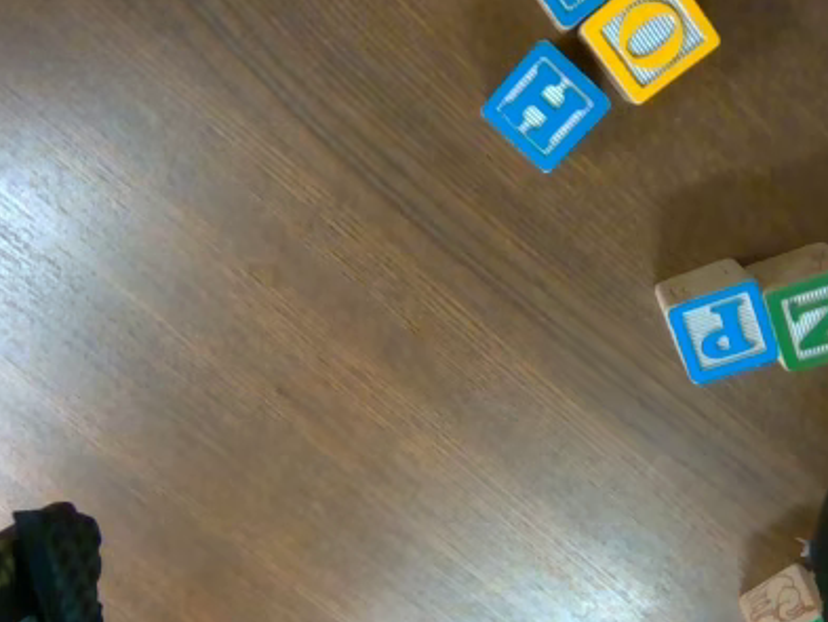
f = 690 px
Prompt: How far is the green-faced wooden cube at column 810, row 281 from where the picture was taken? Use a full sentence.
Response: The depth of the green-faced wooden cube at column 810, row 281 is 0.217 m.

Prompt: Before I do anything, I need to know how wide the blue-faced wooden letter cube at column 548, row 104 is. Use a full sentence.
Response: Side to side, the width of the blue-faced wooden letter cube at column 548, row 104 is about 0.030 m.

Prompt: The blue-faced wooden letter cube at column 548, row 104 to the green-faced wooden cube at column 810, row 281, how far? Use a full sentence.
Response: Measured in 3D, the distance from the blue-faced wooden letter cube at column 548, row 104 to the green-faced wooden cube at column 810, row 281 is 0.101 m.

